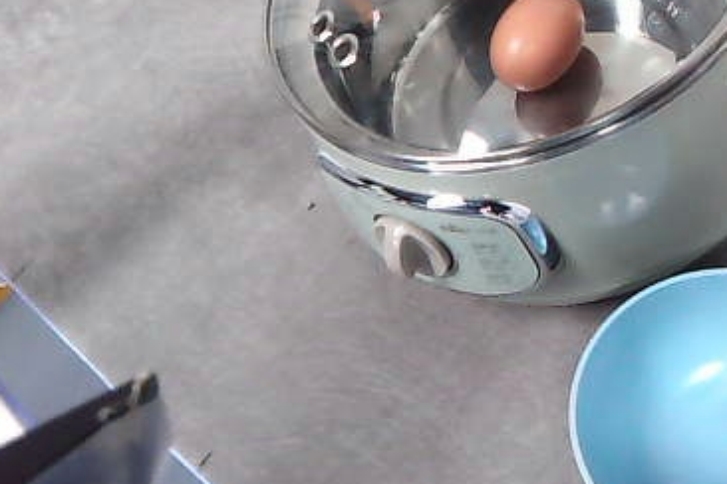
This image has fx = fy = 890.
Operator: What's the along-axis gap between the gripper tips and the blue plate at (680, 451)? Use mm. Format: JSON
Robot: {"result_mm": 208}
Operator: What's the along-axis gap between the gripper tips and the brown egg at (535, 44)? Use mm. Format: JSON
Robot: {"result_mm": 320}
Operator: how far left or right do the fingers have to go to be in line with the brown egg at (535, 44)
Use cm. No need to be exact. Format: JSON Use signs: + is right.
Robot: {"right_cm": 3}
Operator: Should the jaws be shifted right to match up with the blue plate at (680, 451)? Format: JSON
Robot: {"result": true}
